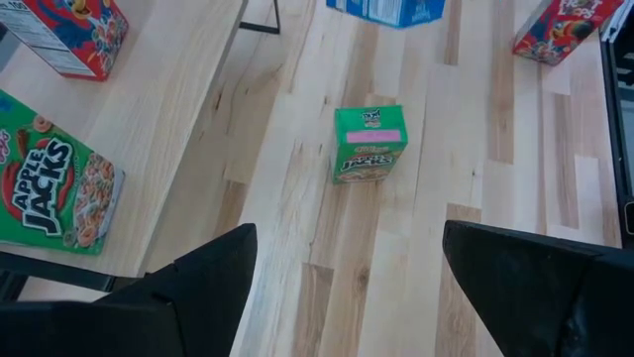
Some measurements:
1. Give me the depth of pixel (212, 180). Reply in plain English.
Around 430 mm.
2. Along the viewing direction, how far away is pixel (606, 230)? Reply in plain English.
424 mm from the camera.
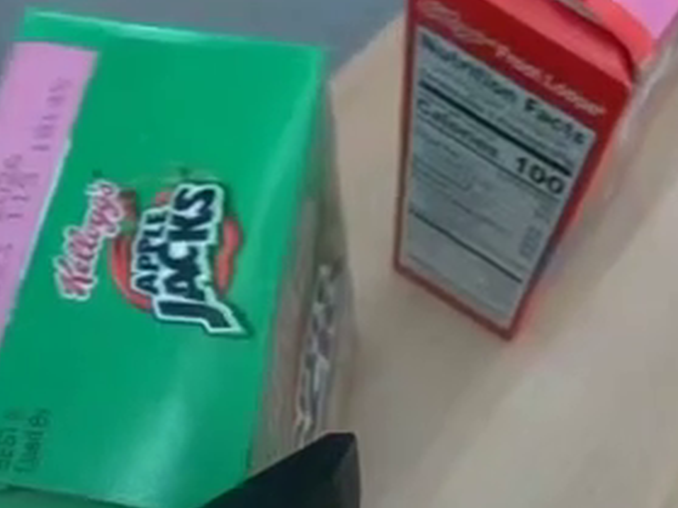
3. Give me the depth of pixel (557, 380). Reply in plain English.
Around 217 mm.
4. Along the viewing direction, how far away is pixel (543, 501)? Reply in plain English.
203 mm from the camera.
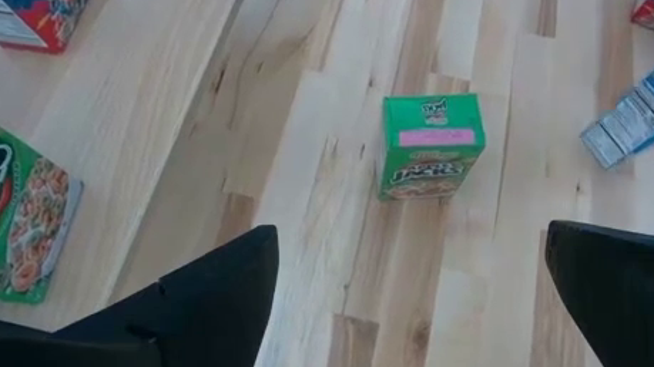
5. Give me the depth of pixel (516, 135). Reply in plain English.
Around 456 mm.
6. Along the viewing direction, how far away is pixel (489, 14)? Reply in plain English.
511 mm from the camera.
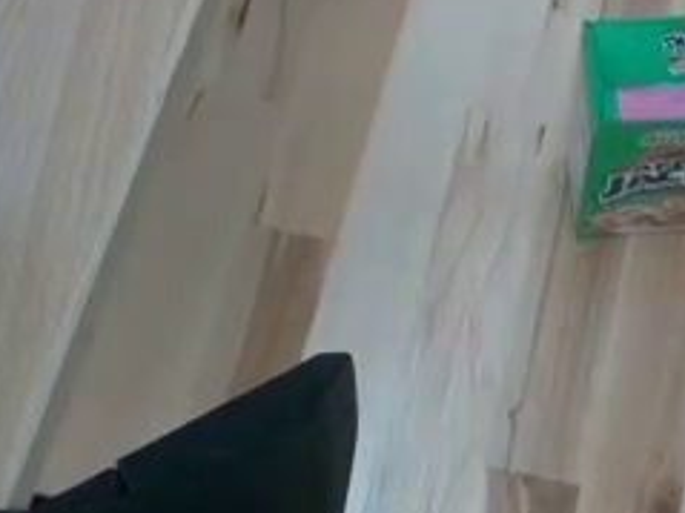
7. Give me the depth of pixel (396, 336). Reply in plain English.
Around 421 mm.
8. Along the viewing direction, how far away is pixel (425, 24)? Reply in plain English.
469 mm from the camera.
